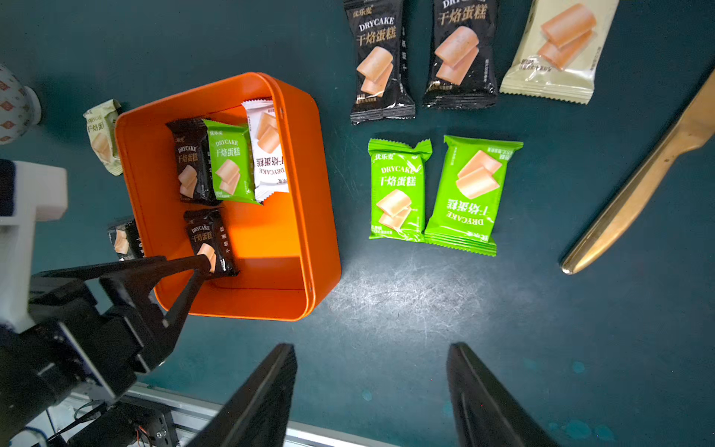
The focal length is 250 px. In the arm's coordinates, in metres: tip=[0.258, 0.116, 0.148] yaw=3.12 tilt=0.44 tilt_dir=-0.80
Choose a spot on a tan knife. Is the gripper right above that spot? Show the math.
Tan knife: pixel (638, 181)
Spot straight below the gripper: (417, 256)
Error right in the picture: about 0.142 m
Error up in the picture: about 0.064 m
Picture right, in the arm's axes = (cos(yaw), sin(yaw)) = (cos(3.12), sin(3.12)) = (-1.000, 0.022)
Picture up, in the arm's axes = (-sin(yaw), cos(yaw)) = (-0.022, -1.000)
Move = error right * picture right + error up * picture up = 0.142 * (-1.000, 0.022) + 0.064 * (-0.022, -1.000) = (-0.143, -0.061) m
Goal = tip + move = (0.258, 0.116) + (-0.143, -0.061) = (0.115, 0.055) m
Length of the move = sqrt((-0.143)^2 + (-0.061)^2) = 0.155 m
Lined up (within 0.02 m)? 0.155 >= 0.02, so no
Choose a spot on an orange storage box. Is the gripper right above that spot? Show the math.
Orange storage box: pixel (271, 232)
Spot straight below the gripper: (417, 256)
Error right in the picture: about -0.156 m
Error up in the picture: about 0.010 m
Picture right, in the arm's axes = (cos(yaw), sin(yaw)) = (cos(3.12), sin(3.12)) = (-1.000, 0.022)
Picture up, in the arm's axes = (-sin(yaw), cos(yaw)) = (-0.022, -1.000)
Move = error right * picture right + error up * picture up = -0.156 * (-1.000, 0.022) + 0.010 * (-0.022, -1.000) = (0.156, -0.013) m
Goal = tip + move = (0.258, 0.116) + (0.156, -0.013) = (0.414, 0.103) m
Length of the move = sqrt(0.156^2 + (-0.013)^2) = 0.157 m
Lined up (within 0.02 m)? 0.157 >= 0.02, so no
